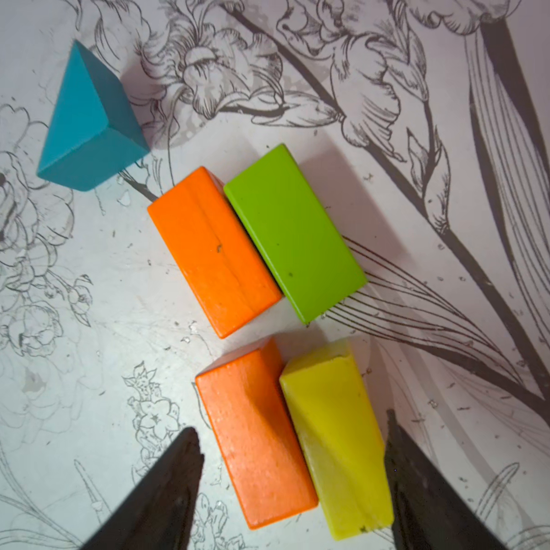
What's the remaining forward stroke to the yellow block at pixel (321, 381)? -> 1.1 in
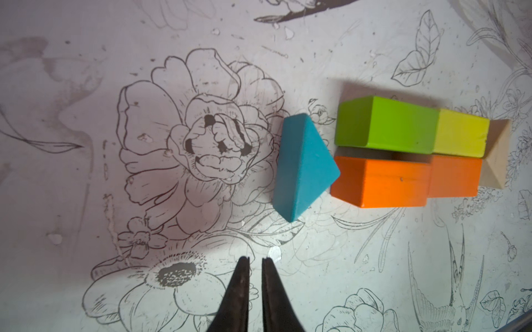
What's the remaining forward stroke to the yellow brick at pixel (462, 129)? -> 2.8 in
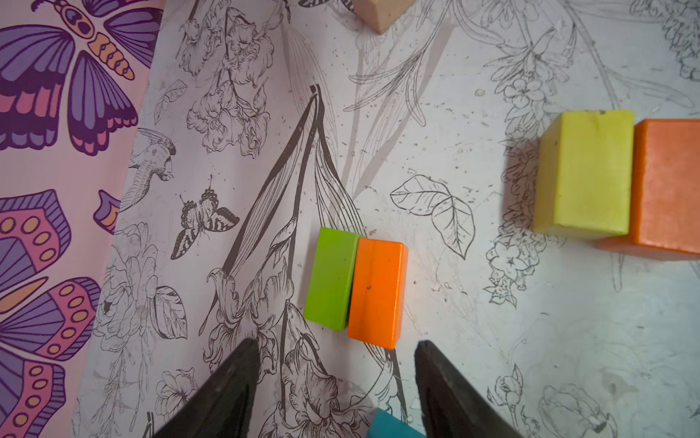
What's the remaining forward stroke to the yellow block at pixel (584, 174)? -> 2.3 in
